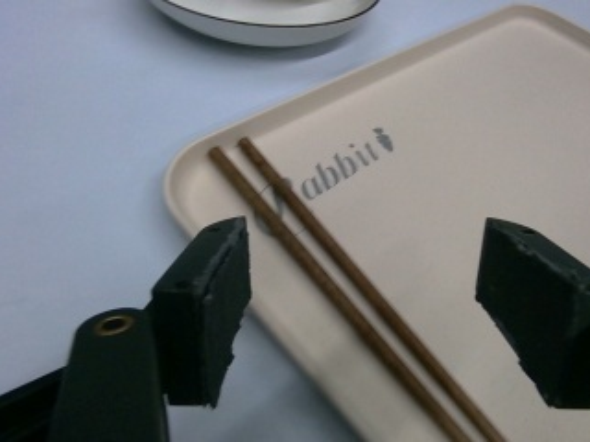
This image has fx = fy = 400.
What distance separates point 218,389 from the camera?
Maybe 78mm.
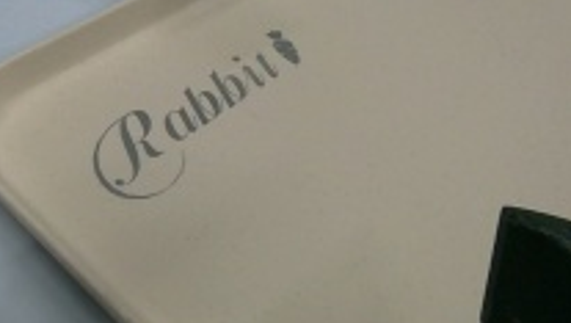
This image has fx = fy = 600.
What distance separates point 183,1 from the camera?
Maybe 246mm.
